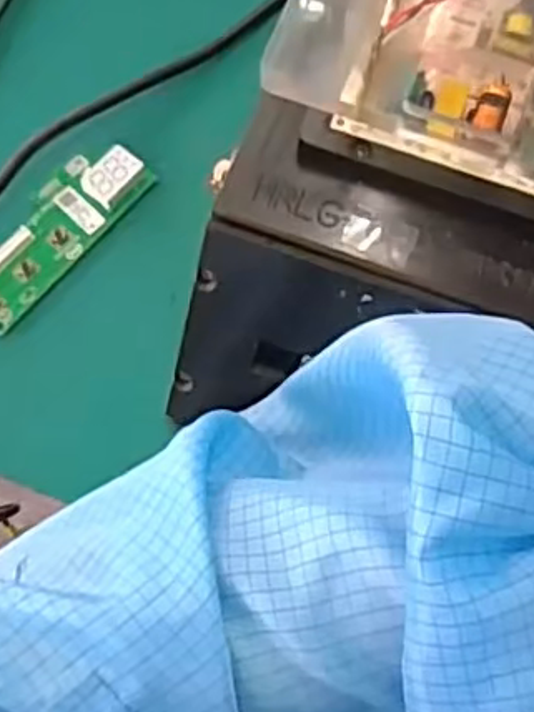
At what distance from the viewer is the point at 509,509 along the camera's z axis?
216 mm

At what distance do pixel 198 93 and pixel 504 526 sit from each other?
0.948ft

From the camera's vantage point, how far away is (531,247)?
0.33 meters

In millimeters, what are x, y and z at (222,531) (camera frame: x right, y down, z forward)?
(-12, 49, 269)

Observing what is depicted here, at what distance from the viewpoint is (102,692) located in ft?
0.84

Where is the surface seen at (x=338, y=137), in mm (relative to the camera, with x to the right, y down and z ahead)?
(26, -80, 336)

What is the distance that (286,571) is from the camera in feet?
0.85

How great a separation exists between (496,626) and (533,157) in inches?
6.84

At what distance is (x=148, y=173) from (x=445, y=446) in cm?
25.6

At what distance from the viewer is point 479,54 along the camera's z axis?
1.120 ft

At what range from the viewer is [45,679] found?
25.8 centimetres

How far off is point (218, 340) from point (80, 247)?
0.250ft

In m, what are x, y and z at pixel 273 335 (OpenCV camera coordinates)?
(0.003, -0.010, 0.410)

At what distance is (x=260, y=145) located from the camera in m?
0.34

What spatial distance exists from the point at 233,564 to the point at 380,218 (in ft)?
0.46

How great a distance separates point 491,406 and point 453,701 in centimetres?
7.0

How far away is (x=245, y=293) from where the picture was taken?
405mm

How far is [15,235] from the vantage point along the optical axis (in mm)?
414
